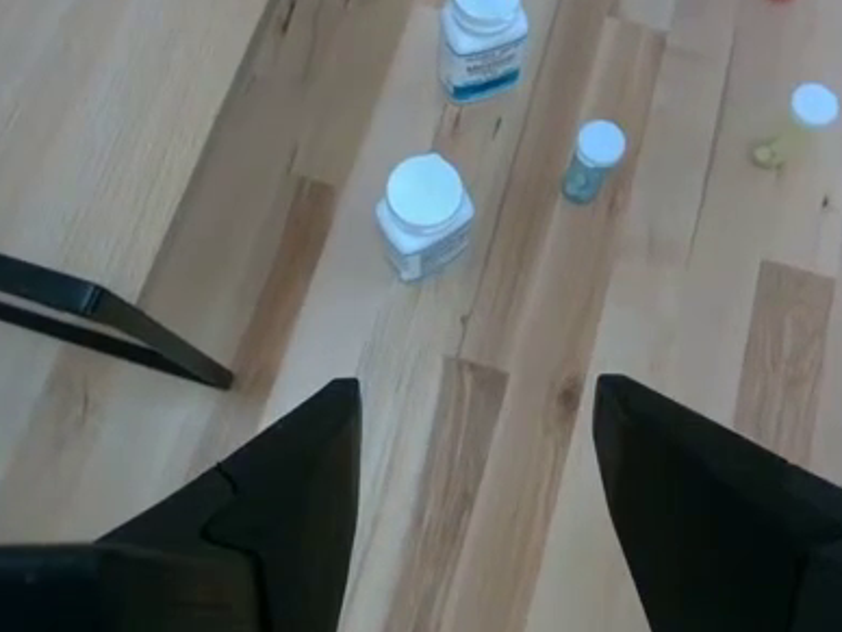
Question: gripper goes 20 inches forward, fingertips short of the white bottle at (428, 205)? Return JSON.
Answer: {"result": false}

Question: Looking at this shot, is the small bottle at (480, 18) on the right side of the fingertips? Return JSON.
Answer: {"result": true}

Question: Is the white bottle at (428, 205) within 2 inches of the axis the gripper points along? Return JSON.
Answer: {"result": true}

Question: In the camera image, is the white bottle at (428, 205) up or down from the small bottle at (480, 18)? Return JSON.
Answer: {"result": "down"}

